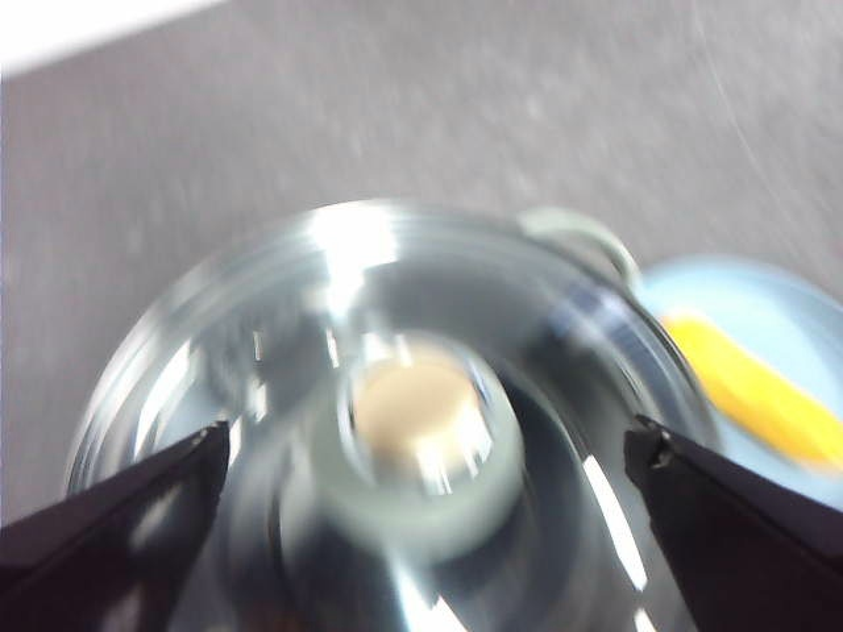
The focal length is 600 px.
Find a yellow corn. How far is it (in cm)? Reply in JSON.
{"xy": [751, 394], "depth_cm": 36.2}
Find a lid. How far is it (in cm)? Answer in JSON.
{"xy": [428, 382], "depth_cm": 17.8}
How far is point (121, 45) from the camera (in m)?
0.526
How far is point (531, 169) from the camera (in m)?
0.474
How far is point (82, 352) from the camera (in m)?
0.388
